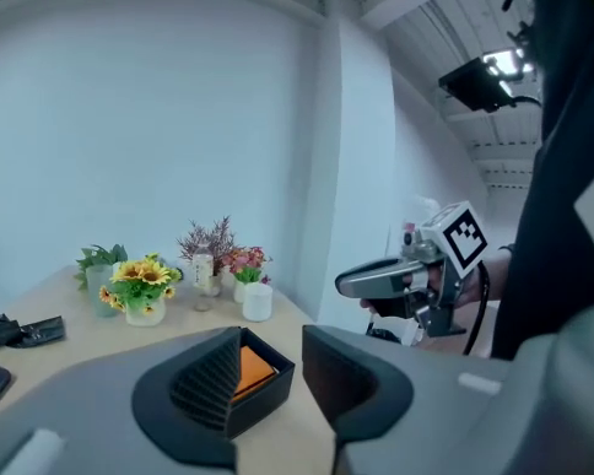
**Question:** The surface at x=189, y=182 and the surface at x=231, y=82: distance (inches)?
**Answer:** 24.6 inches.

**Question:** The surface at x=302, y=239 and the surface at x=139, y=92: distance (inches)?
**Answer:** 49.3 inches.

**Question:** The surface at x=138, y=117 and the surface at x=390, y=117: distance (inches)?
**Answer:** 61.3 inches.

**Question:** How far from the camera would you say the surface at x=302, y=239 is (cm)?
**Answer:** 117.9 centimetres.

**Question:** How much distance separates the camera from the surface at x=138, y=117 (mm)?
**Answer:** 614 millimetres.

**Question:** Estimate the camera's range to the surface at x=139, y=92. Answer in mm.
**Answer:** 586 millimetres.

